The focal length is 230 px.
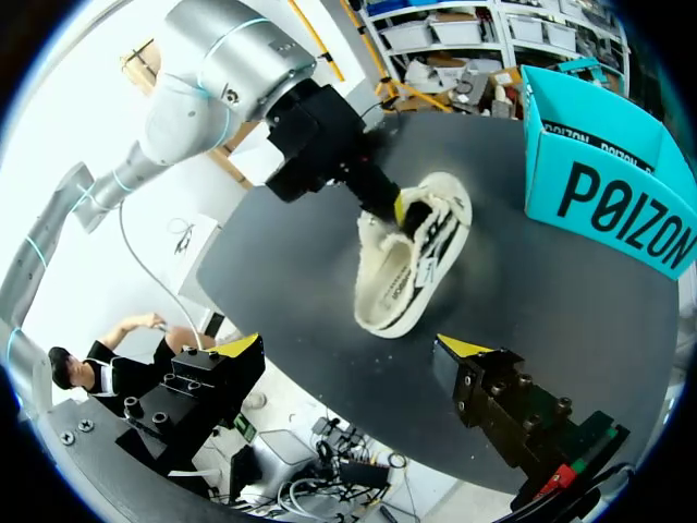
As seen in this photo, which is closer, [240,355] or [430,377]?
[240,355]

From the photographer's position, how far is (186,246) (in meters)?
1.155

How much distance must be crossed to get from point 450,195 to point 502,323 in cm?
17.8

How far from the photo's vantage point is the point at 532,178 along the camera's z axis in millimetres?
222

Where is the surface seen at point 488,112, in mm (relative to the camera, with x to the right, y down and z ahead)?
(953, -1009, 1135)

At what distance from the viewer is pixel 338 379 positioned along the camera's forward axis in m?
0.291

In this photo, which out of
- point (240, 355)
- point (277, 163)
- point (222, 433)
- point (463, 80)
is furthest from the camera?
point (463, 80)

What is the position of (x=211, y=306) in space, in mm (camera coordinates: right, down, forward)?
(-821, 282, 1173)

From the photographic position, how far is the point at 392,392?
9.95 inches

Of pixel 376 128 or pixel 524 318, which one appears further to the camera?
pixel 376 128

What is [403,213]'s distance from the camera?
267mm

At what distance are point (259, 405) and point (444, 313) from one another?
1.329m

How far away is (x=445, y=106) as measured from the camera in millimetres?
1632

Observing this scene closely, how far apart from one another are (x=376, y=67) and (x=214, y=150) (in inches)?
72.48

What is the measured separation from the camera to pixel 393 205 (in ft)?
0.801

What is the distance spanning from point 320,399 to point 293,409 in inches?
38.28

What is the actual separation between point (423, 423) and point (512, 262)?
0.239 metres

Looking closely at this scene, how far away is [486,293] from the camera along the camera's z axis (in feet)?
0.851

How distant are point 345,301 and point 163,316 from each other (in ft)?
5.235

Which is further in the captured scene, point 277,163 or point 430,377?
point 277,163

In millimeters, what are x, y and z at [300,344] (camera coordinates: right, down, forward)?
(-80, 136, 344)

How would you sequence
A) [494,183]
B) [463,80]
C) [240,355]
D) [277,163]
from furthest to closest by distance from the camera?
1. [463,80]
2. [277,163]
3. [494,183]
4. [240,355]

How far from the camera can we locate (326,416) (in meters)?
0.824
